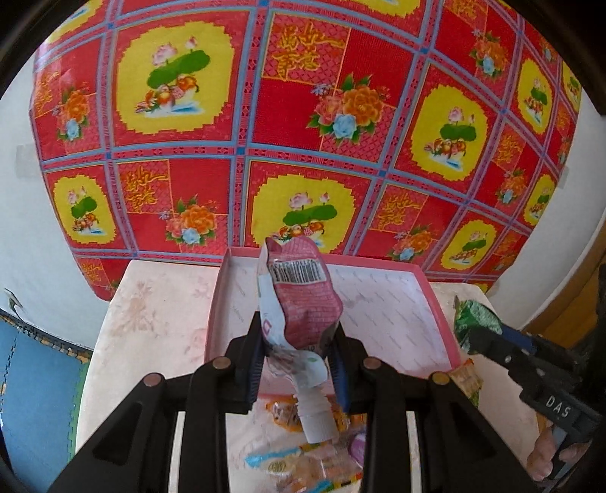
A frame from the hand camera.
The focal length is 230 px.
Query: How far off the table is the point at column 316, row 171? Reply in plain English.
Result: Relative to the table, the height of the point at column 316, row 171 is 13.8 cm.
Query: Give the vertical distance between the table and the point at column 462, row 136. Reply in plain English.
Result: The point at column 462, row 136 is 23.0 cm above the table.
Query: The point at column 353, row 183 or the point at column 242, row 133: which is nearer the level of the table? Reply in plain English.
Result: Of the point at column 353, row 183 and the point at column 242, row 133, the point at column 353, row 183 is lower.
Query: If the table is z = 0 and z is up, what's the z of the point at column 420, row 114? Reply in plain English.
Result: Relative to the table, the height of the point at column 420, row 114 is 22.8 cm.
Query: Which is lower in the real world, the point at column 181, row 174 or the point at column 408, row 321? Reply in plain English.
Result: The one that's lower is the point at column 408, row 321.
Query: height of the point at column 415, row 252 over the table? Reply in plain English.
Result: The point at column 415, row 252 is 4.8 cm above the table.
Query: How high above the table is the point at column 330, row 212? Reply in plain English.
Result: Measured up from the table, the point at column 330, row 212 is at 9.3 cm.
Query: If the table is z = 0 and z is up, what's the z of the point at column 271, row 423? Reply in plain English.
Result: Relative to the table, the height of the point at column 271, row 423 is 0.0 cm.
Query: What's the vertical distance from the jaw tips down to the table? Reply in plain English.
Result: To bring its tips level with the table, the hand must descend 10.9 cm.
